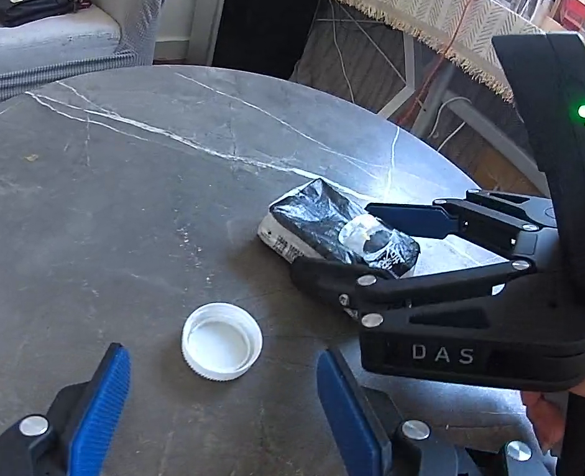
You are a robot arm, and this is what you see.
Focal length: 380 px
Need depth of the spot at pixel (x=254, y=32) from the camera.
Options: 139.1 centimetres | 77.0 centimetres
139.1 centimetres
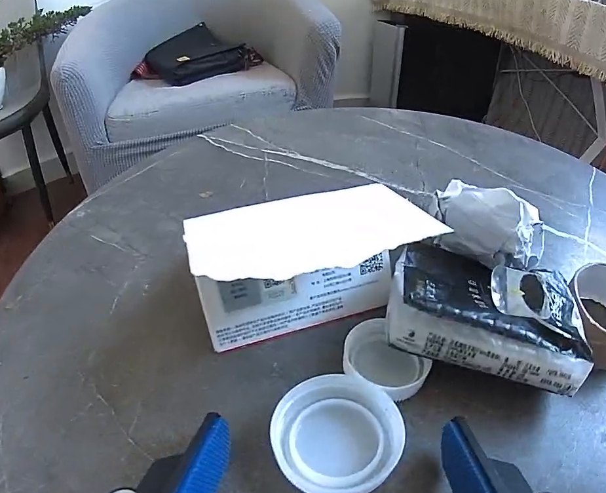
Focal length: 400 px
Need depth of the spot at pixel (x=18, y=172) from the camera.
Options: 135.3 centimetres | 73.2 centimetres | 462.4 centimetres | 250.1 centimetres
135.3 centimetres
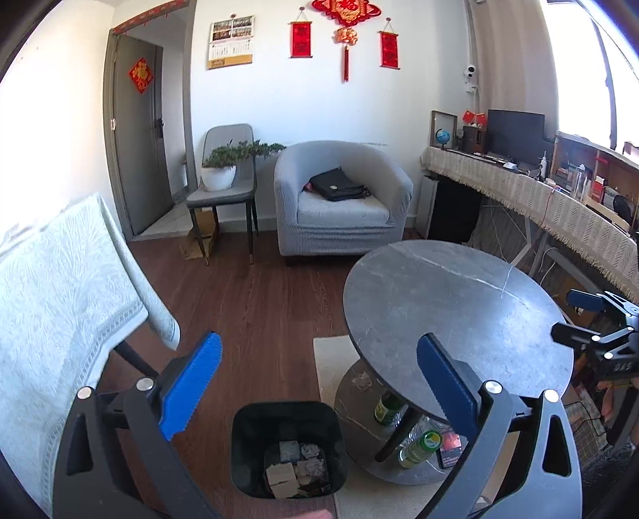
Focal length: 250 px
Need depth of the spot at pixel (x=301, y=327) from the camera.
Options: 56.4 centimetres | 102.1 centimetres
102.1 centimetres
